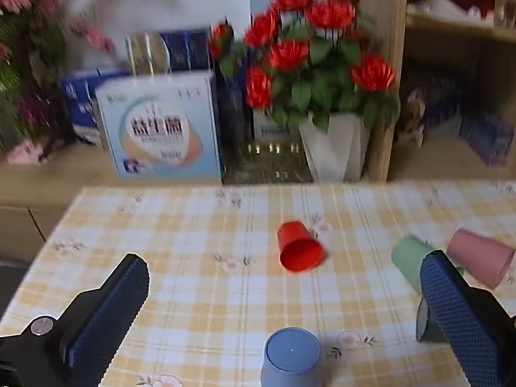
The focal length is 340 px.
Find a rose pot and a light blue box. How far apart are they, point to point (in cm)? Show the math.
Rose pot: at (334, 153), depth ≈ 69.6 cm
Light blue box: at (161, 123), depth ≈ 72.8 cm
Difference across the image ≈ 38.8 cm
Depth difference = 72.8 - 69.6 = 3.2 cm
Straight-line distance = sqrt(difference across the image^2 + depth difference^2) = sqrt(38.8^2 + 3.2^2) = 38.9 cm
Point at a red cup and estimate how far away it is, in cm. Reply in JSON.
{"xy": [301, 252], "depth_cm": 53.2}
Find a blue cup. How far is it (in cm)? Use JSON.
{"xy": [292, 381], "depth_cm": 27.1}
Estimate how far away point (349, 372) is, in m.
0.35
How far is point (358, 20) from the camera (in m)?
0.55
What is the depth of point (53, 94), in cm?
86.5
